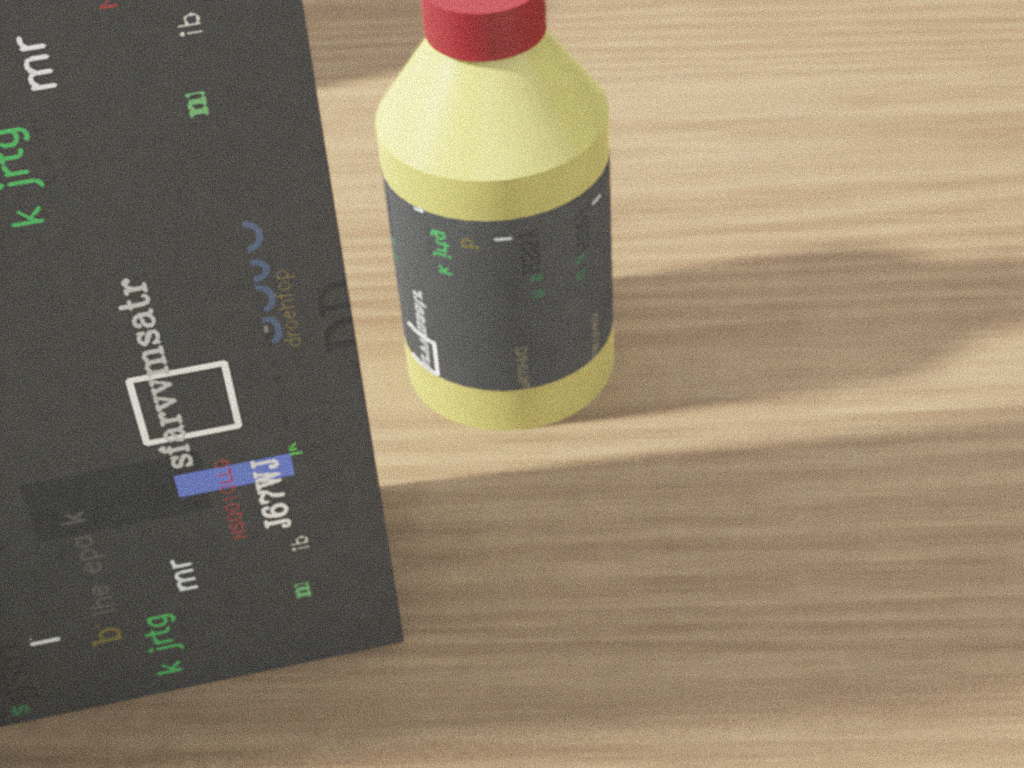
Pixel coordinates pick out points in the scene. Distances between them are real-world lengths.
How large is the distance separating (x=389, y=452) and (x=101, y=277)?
0.15 m

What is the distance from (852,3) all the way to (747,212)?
135mm

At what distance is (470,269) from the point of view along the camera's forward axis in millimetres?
422

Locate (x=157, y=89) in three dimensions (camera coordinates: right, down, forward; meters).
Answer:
(-0.062, -0.052, 0.292)

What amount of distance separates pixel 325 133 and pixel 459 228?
173mm

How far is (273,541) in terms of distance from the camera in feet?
1.22

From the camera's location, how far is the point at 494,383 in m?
0.45

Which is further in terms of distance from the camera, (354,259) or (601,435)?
(354,259)

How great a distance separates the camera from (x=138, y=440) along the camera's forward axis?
1.131 feet

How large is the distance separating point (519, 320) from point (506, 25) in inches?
3.13

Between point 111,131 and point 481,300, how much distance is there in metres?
0.15

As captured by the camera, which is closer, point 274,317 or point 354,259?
point 274,317

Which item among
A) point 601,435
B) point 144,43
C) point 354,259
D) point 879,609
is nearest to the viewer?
point 144,43

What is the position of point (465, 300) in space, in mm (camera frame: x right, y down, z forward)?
(-12, -22, 429)

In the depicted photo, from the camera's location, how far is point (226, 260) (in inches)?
12.58

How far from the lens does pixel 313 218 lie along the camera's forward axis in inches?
12.50

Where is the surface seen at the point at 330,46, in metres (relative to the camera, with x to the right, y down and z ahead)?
(-0.067, -0.125, 0.614)

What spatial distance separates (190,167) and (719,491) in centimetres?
18.8

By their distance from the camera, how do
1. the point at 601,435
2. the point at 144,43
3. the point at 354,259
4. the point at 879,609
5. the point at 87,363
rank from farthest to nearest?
the point at 354,259 > the point at 601,435 > the point at 879,609 > the point at 87,363 > the point at 144,43

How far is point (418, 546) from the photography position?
43.0 cm

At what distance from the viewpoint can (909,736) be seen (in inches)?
14.91

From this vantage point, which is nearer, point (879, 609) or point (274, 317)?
point (274, 317)

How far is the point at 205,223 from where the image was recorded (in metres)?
0.31
